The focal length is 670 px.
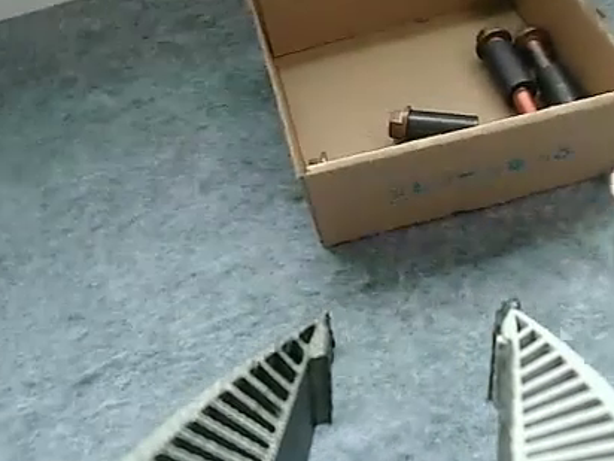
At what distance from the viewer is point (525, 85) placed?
329 millimetres

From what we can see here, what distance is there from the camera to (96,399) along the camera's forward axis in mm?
285

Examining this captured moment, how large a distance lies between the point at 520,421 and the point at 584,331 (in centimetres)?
18.8

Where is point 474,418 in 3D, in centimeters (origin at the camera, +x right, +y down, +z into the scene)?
(6.3, 7.1, 24.9)

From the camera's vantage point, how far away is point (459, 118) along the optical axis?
0.319 metres

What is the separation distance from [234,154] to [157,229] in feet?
0.187

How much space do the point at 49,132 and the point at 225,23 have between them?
12.5 centimetres

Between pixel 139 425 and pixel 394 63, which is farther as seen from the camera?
pixel 394 63

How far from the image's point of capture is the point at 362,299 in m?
0.290

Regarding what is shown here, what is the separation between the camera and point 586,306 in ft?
0.881

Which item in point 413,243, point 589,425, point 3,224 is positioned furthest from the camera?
point 3,224

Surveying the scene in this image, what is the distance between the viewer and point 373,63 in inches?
14.95

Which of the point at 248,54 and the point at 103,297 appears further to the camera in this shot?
the point at 248,54

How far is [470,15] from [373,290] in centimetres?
19.5

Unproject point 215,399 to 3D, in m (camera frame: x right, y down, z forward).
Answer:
(-0.014, 0.026, 0.104)

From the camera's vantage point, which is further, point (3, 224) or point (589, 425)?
point (3, 224)

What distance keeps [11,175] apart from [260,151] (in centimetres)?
13.4

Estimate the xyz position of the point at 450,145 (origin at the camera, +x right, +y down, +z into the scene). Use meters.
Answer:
(0.058, -0.034, 0.267)

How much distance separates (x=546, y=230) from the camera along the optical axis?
0.964 feet

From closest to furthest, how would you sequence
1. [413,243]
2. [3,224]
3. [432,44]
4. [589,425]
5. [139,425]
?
[589,425], [139,425], [413,243], [3,224], [432,44]

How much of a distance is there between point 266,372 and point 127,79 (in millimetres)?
333

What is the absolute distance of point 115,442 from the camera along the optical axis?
0.271m

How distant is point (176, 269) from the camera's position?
12.52 inches
